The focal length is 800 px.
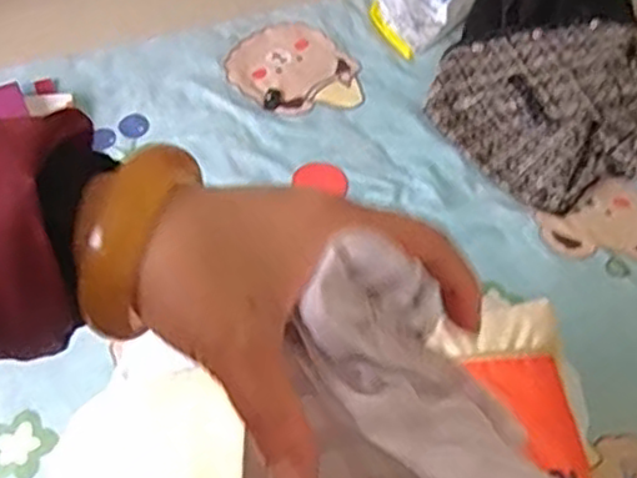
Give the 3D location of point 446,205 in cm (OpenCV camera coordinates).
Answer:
(18.0, -4.8, 113.2)

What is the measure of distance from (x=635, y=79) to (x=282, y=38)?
55.2 cm

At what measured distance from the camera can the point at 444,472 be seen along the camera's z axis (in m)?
0.257

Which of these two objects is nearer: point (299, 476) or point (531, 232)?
point (299, 476)

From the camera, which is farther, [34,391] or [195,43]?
[195,43]

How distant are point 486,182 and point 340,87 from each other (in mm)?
271

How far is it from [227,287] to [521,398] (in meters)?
0.481

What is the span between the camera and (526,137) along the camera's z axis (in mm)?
1206

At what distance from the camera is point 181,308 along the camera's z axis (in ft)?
0.847

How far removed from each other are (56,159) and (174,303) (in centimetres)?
6.6

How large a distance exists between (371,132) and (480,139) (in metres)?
0.164

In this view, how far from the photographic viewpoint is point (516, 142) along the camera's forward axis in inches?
47.37

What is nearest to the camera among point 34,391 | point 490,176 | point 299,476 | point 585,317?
point 299,476

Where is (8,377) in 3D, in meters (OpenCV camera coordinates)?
(-0.359, 0.160, 0.914)

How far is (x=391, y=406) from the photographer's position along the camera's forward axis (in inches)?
10.61

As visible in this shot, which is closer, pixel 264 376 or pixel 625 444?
pixel 264 376

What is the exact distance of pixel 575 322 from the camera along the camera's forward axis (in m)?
1.055

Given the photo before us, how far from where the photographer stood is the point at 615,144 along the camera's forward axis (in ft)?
3.980

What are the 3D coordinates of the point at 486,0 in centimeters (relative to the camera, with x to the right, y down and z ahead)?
(28.1, -40.0, 132.6)

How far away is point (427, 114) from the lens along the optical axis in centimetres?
121.9

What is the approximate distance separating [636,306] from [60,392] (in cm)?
74.1

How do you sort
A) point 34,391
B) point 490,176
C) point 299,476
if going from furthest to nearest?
point 490,176 > point 34,391 > point 299,476

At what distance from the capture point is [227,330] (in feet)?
0.845
